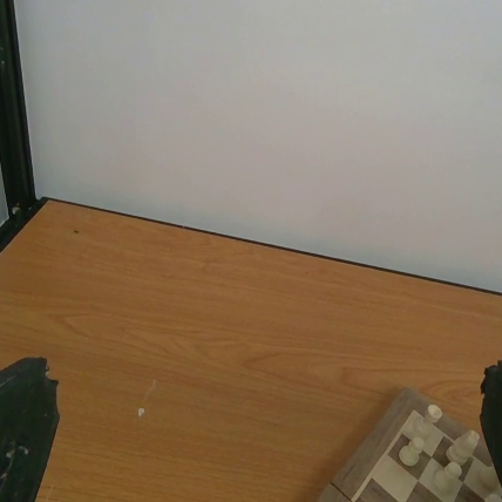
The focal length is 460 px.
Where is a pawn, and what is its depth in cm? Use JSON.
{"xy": [409, 454], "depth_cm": 40.1}
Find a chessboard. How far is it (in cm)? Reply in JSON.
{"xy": [375, 475], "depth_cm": 38.6}
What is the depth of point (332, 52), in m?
0.52
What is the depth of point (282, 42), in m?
0.52
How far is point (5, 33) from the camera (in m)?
0.53
